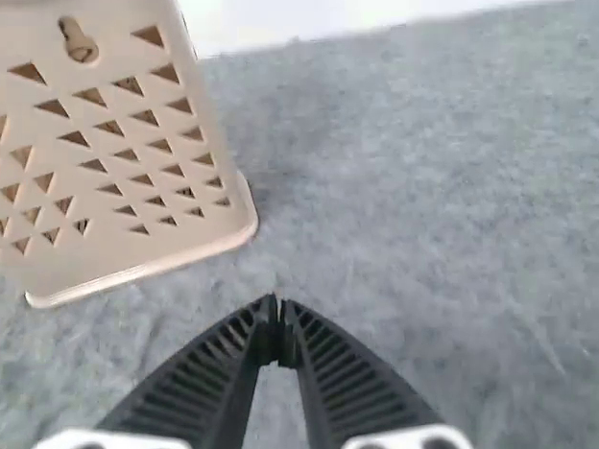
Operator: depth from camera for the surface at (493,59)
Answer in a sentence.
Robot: The range from the camera to the surface at (493,59) is 347 mm.
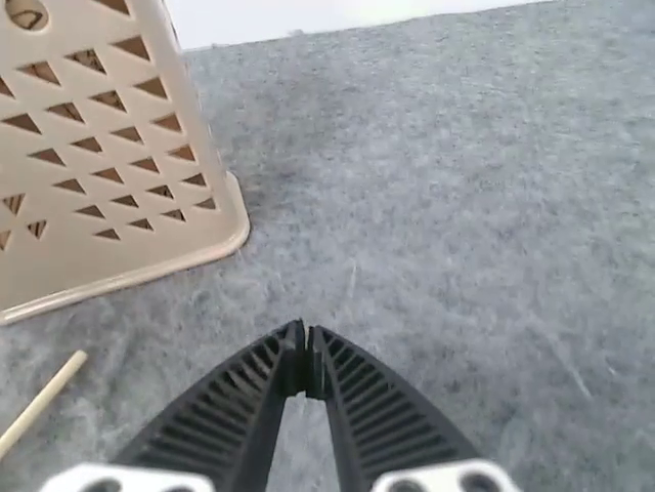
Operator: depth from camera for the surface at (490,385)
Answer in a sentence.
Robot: The range from the camera to the surface at (490,385) is 178 mm.
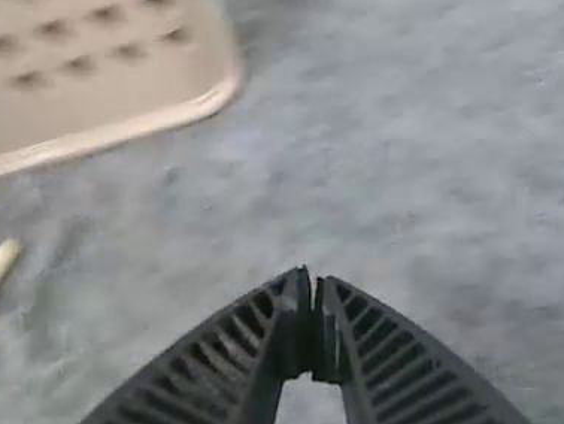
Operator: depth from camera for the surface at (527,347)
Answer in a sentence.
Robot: The range from the camera to the surface at (527,347) is 168 mm.
